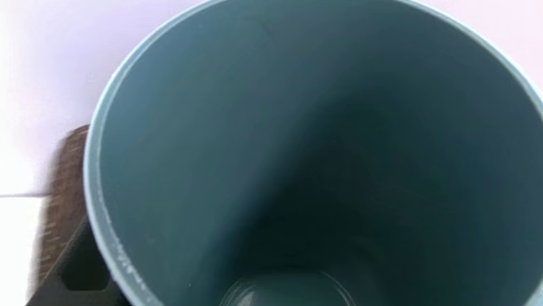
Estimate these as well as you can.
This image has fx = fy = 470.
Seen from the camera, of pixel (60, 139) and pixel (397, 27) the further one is pixel (60, 139).
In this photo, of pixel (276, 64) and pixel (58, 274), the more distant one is pixel (276, 64).
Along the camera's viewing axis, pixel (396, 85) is 11.5 centimeters out.
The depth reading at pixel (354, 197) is 14.6 centimeters.
